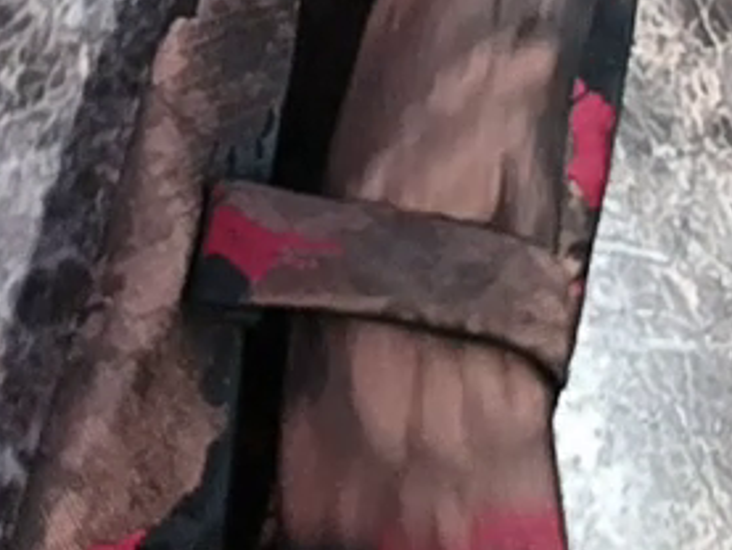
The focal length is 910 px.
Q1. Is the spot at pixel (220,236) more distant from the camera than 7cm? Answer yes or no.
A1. yes

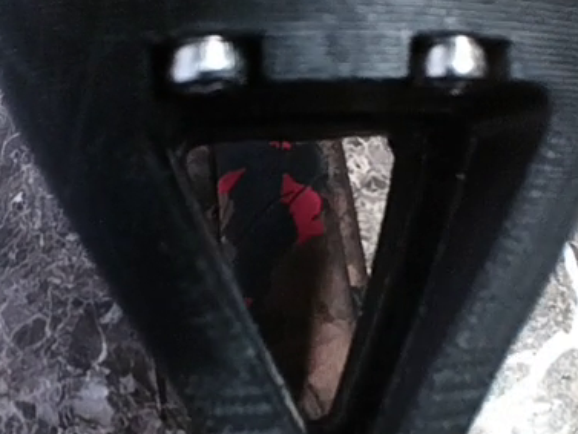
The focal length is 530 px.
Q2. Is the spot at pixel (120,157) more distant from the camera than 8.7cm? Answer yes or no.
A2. no

